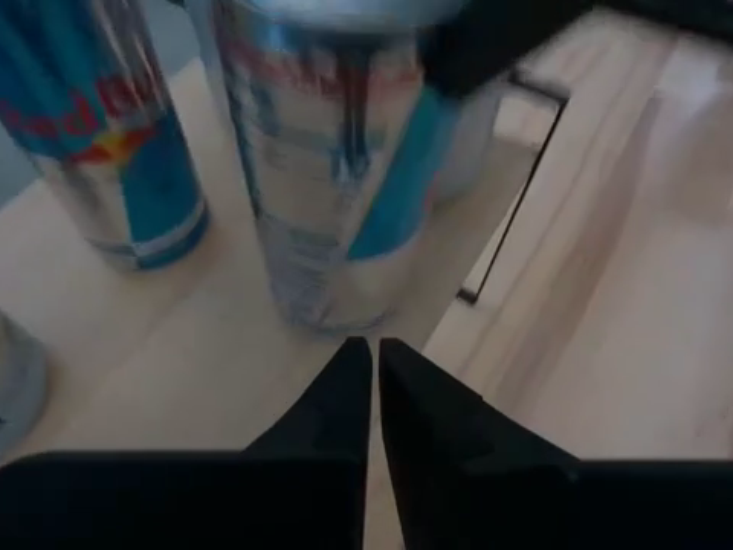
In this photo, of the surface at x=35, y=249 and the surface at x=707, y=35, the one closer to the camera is the surface at x=35, y=249.
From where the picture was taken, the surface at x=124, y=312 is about 19 cm away.
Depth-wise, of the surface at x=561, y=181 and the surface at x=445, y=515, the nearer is the surface at x=445, y=515.
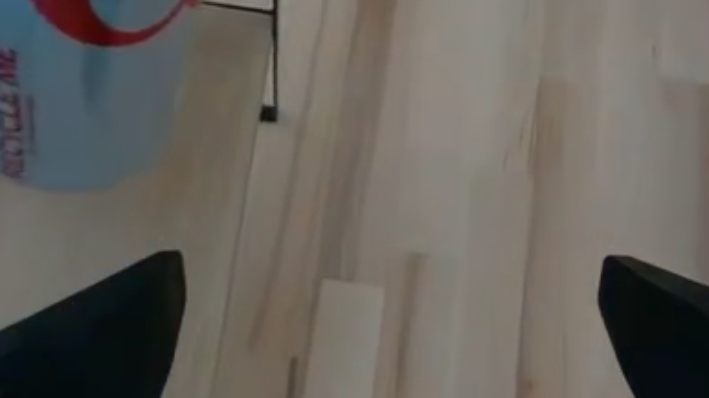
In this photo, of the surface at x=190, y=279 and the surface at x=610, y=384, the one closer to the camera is the surface at x=190, y=279.
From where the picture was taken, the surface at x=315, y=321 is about 38 cm away.
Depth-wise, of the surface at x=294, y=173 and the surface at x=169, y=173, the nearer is the surface at x=169, y=173.
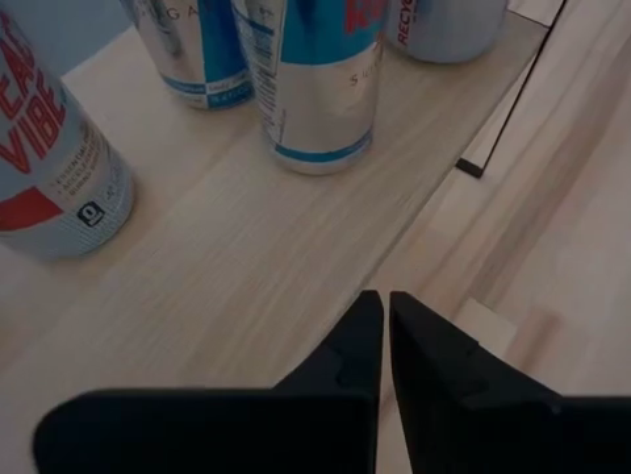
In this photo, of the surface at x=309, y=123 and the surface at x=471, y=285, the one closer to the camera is the surface at x=309, y=123.
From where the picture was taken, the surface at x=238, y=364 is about 17 cm away.
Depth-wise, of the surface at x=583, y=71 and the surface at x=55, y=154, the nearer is the surface at x=55, y=154.
